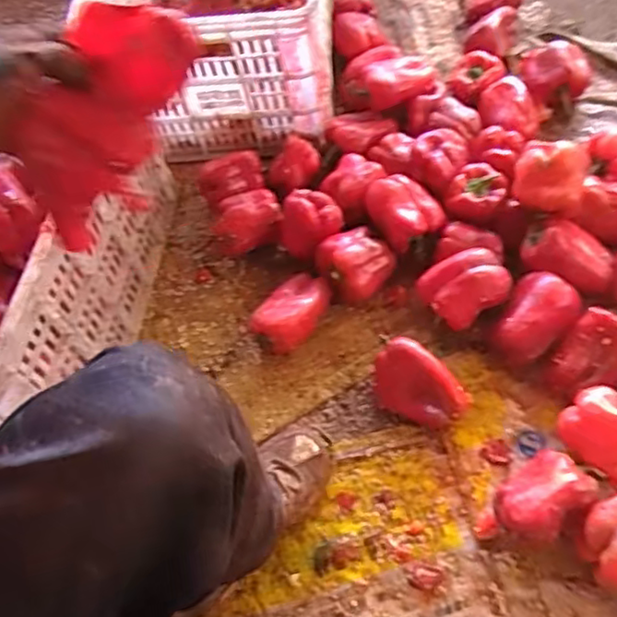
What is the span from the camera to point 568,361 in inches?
32.54

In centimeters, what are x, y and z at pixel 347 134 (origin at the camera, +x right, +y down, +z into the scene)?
(6.4, -28.9, 104.1)

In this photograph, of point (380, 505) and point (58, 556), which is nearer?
point (58, 556)

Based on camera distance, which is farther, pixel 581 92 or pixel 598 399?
pixel 581 92

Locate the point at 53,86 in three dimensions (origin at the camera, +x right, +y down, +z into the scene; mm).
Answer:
(-185, -163, 466)

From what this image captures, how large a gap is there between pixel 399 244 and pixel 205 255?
311 mm

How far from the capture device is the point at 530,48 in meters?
1.11

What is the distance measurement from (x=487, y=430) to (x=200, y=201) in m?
0.60

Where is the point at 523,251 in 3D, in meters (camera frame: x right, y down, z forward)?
(0.303, -0.081, 0.887)

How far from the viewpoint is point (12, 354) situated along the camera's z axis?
67.0cm

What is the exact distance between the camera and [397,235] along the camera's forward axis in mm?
924

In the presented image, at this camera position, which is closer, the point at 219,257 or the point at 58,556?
the point at 58,556

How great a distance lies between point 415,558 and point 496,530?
0.10 metres

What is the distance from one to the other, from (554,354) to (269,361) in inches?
15.26

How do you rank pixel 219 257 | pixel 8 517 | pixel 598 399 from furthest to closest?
pixel 219 257 > pixel 598 399 > pixel 8 517

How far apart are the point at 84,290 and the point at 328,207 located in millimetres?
350

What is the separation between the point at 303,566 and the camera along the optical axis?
0.79m

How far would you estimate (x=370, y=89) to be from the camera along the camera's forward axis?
1017 mm

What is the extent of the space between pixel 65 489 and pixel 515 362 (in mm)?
629

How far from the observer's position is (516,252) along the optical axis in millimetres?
930

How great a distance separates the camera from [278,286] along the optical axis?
3.151 feet

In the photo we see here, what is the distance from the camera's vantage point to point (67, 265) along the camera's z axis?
76.7cm

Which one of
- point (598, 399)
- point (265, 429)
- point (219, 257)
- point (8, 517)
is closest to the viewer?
point (8, 517)
